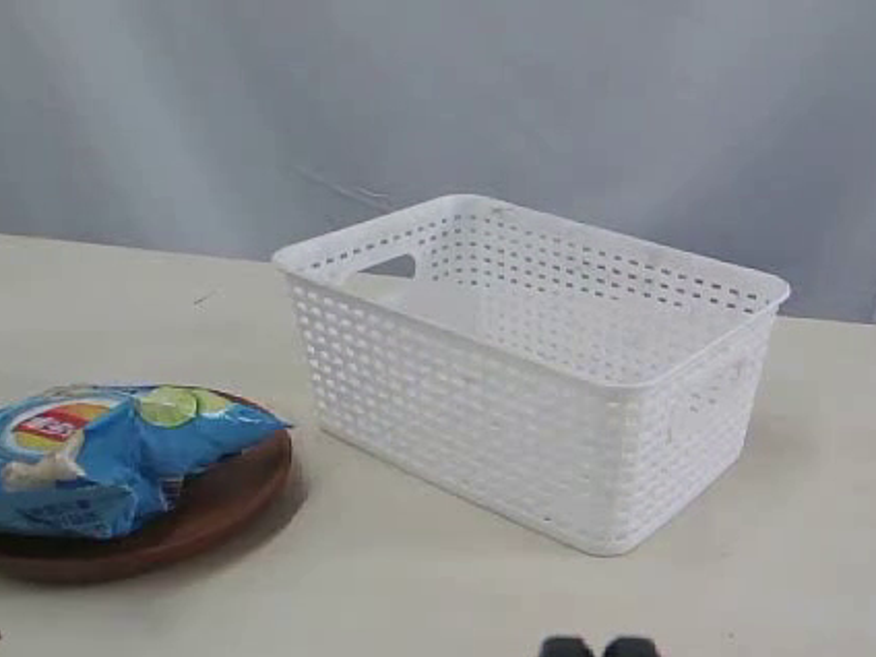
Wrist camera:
1. Range to the basket seen at (560, 370)? Use centimetres.
40.1
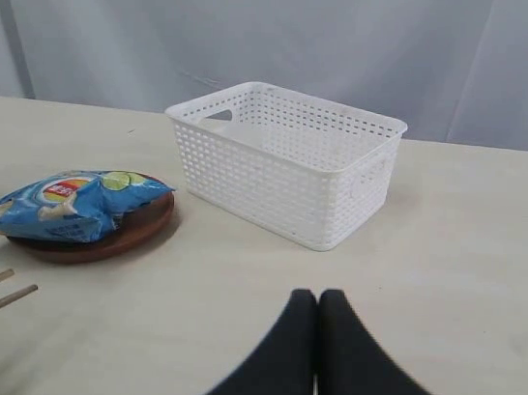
2. Range to the basket seen at (300, 164)? Use centimetres.
40.0
